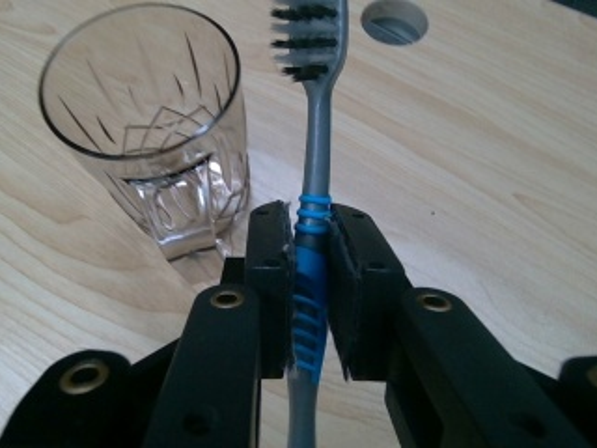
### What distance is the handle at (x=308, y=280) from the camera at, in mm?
Approximately 96 millimeters

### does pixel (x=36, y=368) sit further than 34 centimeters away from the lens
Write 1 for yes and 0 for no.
0

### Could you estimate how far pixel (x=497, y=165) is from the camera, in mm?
Approximately 259 millimeters

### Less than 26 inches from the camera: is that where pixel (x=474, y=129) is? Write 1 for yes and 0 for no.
1

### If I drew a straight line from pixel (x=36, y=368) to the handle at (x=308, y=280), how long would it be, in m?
Approximately 0.184 meters

